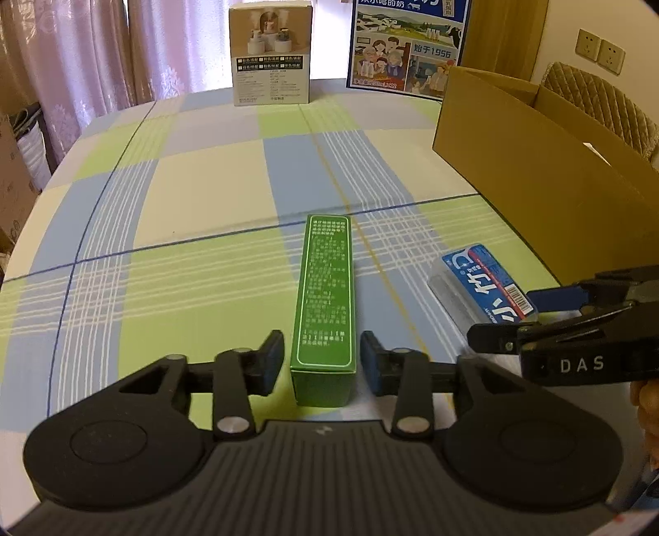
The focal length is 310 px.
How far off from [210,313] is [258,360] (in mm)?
128

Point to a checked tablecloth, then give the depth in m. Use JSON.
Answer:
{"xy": [214, 194], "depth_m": 0.311}

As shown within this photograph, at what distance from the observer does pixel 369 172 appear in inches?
13.77

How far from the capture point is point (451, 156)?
0.366 m

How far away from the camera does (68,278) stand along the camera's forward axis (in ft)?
0.738

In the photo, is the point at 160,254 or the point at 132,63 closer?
the point at 160,254

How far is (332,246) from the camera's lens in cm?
18.2

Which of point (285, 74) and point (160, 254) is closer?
point (160, 254)

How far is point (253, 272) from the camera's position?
246mm

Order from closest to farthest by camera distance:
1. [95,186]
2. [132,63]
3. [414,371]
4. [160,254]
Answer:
[414,371] → [160,254] → [95,186] → [132,63]

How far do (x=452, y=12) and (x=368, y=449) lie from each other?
2.178 feet

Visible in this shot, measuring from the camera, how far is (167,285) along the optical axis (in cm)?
23.1

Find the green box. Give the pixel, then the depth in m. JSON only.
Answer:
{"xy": [323, 297], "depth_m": 0.156}

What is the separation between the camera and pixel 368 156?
376 mm

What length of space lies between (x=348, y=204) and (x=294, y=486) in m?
0.283

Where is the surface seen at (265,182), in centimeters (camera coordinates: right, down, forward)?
(-6.4, -8.8, 32.7)

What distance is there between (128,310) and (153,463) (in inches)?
8.29

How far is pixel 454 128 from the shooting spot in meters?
0.341

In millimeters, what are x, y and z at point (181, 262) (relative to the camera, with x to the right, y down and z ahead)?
(-124, 0, 249)
